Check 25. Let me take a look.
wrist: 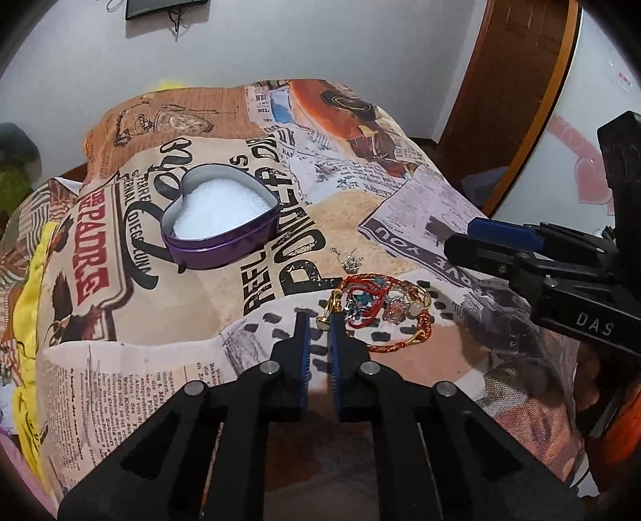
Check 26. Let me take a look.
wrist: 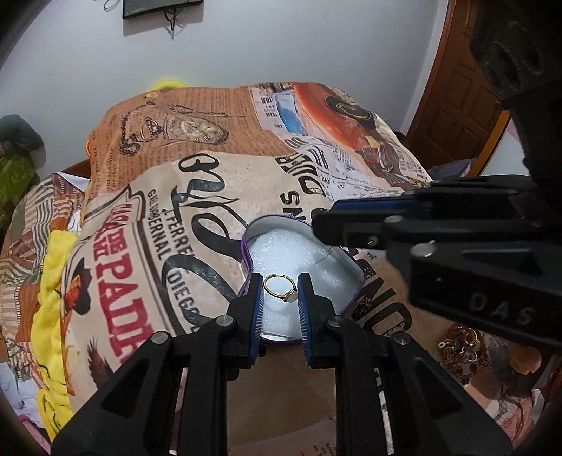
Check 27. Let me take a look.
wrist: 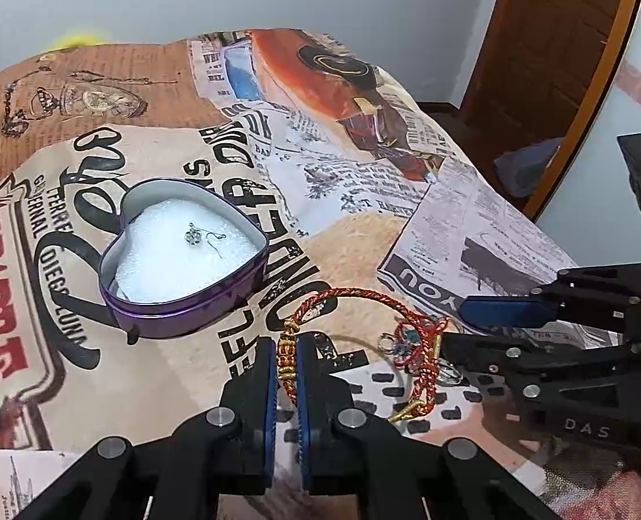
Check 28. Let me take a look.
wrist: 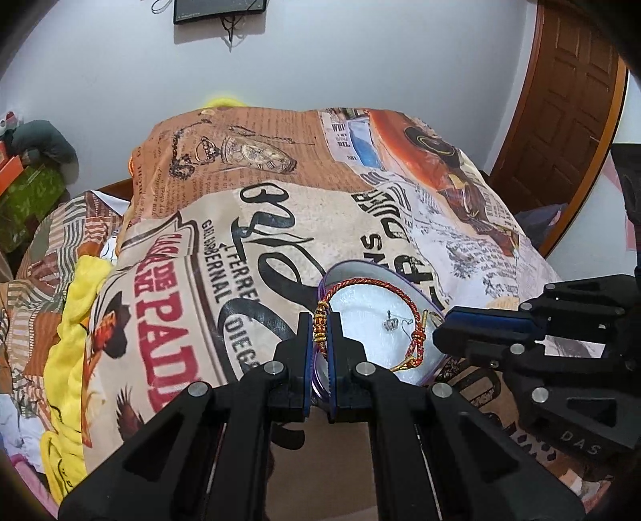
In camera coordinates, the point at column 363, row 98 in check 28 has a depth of 112.7 centimeters.
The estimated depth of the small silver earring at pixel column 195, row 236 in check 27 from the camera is 21.0 centimeters.
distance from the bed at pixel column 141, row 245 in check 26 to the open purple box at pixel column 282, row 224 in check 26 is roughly 12.8 centimeters
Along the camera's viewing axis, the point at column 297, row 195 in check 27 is 29.6 centimeters out.
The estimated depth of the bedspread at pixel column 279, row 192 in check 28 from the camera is 26.9 centimeters.
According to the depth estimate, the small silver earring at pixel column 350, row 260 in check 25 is 17.4 centimeters from the camera.
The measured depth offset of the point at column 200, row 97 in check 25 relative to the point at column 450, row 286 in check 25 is 30.9 centimeters.
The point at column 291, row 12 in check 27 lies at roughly 118.7 centimeters from the camera.
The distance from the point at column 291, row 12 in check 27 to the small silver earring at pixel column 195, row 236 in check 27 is 139.7 centimeters.
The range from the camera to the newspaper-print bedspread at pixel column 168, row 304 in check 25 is 15.1 centimeters.
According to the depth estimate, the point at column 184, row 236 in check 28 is 24.8 centimeters from the camera.
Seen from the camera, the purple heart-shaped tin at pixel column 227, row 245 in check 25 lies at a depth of 17.7 centimeters.
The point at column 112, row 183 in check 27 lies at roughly 23.1 centimeters from the camera.
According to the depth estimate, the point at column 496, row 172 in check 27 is 160.5 centimeters from the camera.
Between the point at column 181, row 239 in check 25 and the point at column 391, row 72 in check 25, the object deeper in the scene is the point at column 391, row 72 in check 25.
